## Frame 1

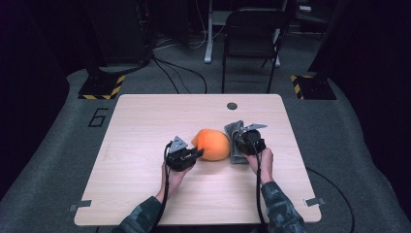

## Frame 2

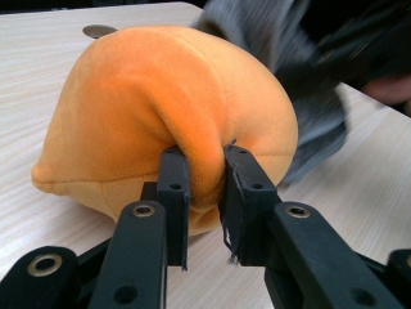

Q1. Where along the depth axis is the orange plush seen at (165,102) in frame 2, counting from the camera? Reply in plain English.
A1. The z-distance from the camera to the orange plush seen at (165,102) in frame 2 is 8.9 centimeters.

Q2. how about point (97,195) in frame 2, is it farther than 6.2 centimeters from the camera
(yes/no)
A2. Yes

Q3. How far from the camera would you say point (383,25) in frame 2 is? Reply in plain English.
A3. Along the camera's viewing axis, point (383,25) in frame 2 is 16.4 centimeters out.

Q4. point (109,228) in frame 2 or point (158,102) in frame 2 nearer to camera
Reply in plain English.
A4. Looking at point (109,228) in frame 2 and point (158,102) in frame 2, what sits nearer the lens is point (158,102) in frame 2.

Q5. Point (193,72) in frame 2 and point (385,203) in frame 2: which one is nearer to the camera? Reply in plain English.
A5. Weighing point (193,72) in frame 2 against point (385,203) in frame 2 for camera distance, the nearer is point (193,72) in frame 2.

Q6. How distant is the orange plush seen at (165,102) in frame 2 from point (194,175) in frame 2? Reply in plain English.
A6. The distance from point (194,175) in frame 2 to the orange plush seen at (165,102) in frame 2 is 2.6 centimeters.

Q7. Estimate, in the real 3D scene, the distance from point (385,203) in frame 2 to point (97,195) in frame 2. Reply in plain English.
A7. Taking depth into account, point (385,203) in frame 2 and point (97,195) in frame 2 are 24.6 centimeters apart.

